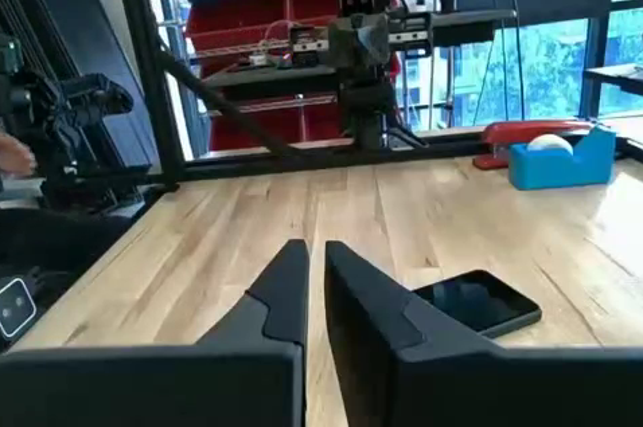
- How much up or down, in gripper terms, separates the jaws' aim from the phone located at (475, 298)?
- Down by 0.165 m.
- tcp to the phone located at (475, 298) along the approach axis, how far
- 0.219 m.
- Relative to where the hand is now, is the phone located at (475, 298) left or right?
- Right.
